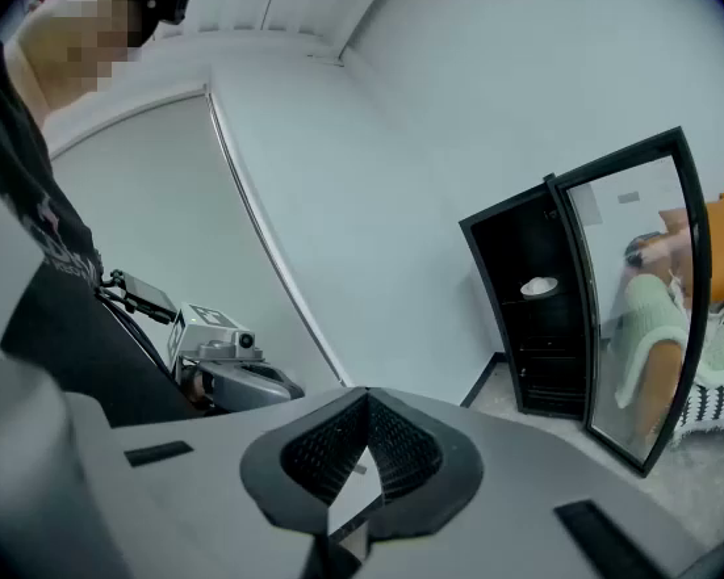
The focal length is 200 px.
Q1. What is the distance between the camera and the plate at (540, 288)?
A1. approx. 24.0 in

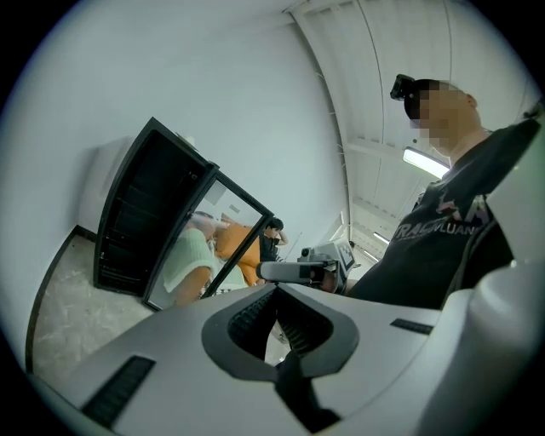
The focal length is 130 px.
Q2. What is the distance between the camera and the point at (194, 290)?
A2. approx. 26.9 in

